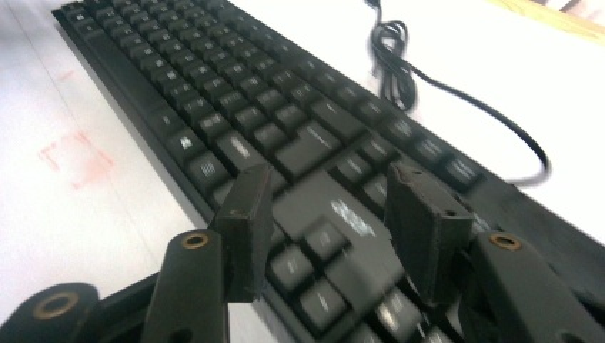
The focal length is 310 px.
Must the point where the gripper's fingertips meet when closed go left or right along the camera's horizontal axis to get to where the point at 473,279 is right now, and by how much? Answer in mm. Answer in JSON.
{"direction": "right", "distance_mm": 29}

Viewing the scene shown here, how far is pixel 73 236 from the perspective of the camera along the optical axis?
0.157 m

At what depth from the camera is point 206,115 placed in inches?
7.25

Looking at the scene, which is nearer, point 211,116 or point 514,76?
point 211,116

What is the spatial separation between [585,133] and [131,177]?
0.977 ft

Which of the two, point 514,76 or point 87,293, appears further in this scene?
point 514,76

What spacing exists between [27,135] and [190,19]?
0.472 feet

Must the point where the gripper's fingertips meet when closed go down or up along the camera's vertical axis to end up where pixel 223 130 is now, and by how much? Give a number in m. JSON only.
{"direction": "up", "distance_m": 0.029}

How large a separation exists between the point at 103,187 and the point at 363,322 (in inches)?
6.14

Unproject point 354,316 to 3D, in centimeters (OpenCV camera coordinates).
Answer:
(2.0, 5.7, 12.0)

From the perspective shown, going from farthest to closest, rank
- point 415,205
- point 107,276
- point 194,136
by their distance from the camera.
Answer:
point 194,136 → point 107,276 → point 415,205

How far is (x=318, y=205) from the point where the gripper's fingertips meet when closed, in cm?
4.0

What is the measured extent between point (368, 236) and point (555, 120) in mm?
182

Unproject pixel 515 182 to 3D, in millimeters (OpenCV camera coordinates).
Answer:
(128, 7, 184)

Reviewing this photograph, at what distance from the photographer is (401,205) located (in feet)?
0.294

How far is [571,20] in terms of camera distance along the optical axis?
31.4cm

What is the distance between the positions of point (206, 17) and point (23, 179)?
0.564 ft

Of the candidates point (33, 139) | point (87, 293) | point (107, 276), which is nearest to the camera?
point (87, 293)

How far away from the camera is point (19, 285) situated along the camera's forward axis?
5.61 inches

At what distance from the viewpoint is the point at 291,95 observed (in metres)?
0.193

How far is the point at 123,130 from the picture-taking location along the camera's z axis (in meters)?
0.204

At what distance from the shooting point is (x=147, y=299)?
0.064m

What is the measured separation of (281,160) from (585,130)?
0.215 metres

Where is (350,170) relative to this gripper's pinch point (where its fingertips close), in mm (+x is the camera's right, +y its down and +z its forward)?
(16, -7, 45)

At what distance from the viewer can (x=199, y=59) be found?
0.219 meters

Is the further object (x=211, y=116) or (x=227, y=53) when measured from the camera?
(x=227, y=53)

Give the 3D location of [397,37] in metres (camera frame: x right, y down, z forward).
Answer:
(0.083, -0.115, 0.267)
